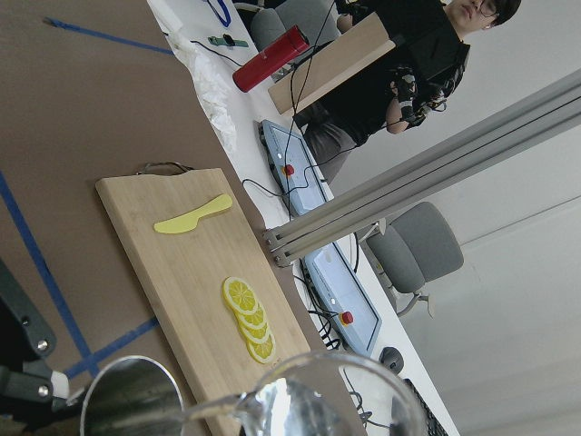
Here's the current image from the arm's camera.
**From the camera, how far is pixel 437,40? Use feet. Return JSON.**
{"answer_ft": 3.7}

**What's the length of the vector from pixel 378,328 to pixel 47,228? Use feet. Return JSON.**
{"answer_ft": 3.0}

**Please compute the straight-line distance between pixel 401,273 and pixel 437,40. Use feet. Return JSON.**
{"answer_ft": 4.8}

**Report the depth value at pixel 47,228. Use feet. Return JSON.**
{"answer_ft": 1.3}

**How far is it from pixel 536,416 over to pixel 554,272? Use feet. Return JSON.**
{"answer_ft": 2.5}

